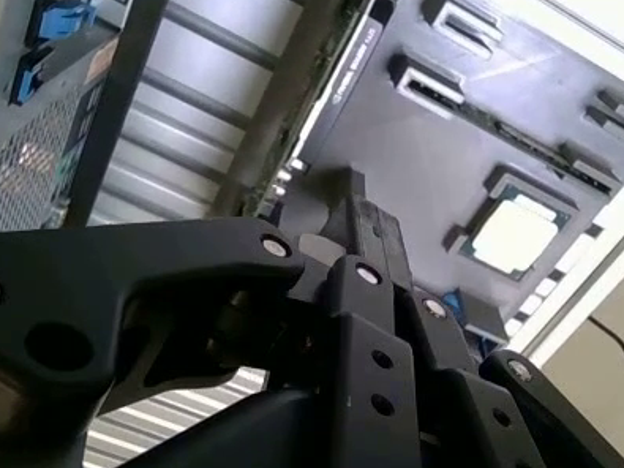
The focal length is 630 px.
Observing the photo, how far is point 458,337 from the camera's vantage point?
118 millimetres

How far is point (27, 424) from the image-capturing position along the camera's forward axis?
6.6cm

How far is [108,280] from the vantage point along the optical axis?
0.274ft

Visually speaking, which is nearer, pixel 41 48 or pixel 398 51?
pixel 41 48

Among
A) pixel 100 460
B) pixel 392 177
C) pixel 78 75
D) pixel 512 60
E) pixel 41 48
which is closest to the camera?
pixel 41 48

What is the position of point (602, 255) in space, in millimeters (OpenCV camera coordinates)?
(193, 14, 406)

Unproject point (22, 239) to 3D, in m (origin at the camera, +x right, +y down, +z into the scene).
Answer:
(-0.037, 0.001, 0.082)

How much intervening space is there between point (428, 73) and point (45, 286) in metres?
0.285

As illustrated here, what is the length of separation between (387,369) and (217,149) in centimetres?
30.8

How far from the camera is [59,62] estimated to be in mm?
261

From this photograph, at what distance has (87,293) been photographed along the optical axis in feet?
0.261

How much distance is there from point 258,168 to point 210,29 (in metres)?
0.082

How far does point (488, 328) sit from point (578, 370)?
134.1 cm

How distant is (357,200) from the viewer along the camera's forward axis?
165 millimetres

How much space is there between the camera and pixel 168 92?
1.198 feet

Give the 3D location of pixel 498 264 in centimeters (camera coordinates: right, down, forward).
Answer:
(11.7, 1.9, 38.8)

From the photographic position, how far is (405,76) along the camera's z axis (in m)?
0.324

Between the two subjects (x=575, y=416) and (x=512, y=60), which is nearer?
(x=575, y=416)

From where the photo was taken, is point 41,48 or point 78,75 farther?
point 78,75

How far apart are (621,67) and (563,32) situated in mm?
41

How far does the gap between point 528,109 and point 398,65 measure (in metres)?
0.079

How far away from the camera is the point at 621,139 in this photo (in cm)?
35.8

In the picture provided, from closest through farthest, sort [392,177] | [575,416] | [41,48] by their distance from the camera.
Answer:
[575,416], [41,48], [392,177]
